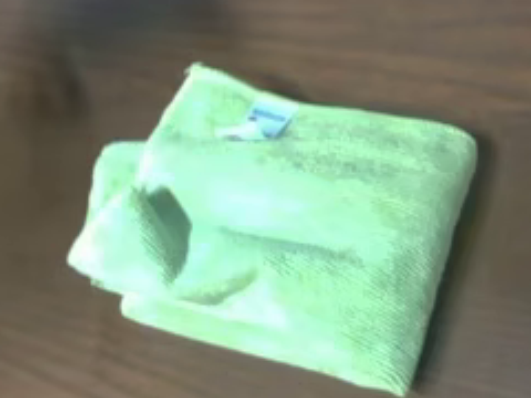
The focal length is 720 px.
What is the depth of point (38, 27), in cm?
49.5
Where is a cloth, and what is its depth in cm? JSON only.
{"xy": [264, 242], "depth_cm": 29.0}
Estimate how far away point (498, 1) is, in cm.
36.0
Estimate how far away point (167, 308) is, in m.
0.331
